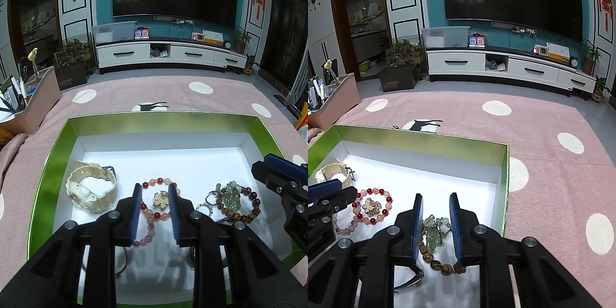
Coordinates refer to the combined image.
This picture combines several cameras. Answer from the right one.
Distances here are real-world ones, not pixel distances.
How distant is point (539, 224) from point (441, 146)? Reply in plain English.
approx 162 millimeters
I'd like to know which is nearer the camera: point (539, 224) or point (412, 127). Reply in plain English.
The closer one is point (539, 224).
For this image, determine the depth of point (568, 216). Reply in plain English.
It's roughly 187 millimeters from the lens.
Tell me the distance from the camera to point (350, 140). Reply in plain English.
Looks like 230 millimeters.
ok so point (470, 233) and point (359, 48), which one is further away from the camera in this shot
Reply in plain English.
My answer is point (359, 48).
